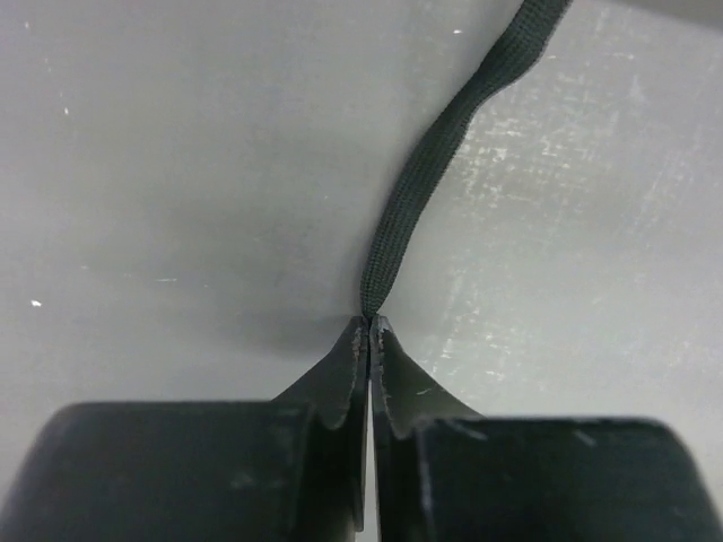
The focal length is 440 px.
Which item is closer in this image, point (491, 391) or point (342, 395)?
point (342, 395)

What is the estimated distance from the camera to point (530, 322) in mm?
150

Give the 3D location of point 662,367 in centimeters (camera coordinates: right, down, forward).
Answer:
(10.5, 3.4, 15.5)

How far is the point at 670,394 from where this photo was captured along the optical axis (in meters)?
0.159

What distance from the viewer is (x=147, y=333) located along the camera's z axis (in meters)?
0.155

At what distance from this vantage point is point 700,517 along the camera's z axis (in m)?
0.029

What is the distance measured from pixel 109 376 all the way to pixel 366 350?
0.108 metres

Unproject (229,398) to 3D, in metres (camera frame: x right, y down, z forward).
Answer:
(-0.051, 0.047, 0.163)

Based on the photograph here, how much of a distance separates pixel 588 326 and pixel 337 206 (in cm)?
9.4

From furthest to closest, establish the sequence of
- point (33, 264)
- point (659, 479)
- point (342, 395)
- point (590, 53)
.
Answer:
point (33, 264) → point (590, 53) → point (342, 395) → point (659, 479)

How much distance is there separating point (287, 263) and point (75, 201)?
0.229 feet

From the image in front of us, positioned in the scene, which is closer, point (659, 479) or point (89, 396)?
point (659, 479)

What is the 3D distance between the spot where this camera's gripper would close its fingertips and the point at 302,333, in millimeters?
24

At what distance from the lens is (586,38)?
4.74 inches

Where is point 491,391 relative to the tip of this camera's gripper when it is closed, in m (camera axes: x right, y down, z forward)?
(0.044, 0.024, 0.011)

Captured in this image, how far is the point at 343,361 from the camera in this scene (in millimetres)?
102

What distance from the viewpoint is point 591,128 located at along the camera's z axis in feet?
0.421

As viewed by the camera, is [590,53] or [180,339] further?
[180,339]

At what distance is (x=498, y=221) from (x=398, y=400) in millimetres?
79

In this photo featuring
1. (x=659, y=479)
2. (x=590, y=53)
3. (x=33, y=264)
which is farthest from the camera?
(x=33, y=264)

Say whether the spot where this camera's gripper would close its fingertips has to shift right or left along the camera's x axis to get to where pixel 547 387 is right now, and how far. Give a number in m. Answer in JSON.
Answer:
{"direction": "right", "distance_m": 0.064}

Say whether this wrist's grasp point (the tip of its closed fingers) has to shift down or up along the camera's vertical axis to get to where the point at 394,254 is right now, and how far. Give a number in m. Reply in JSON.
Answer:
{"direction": "up", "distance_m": 0.025}

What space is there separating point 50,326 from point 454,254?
5.64 inches

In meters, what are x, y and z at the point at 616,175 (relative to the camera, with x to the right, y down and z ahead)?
(0.076, -0.029, 0.133)

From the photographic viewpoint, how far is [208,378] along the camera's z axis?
0.526 feet

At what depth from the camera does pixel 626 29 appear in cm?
11.9

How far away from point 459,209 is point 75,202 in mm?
122
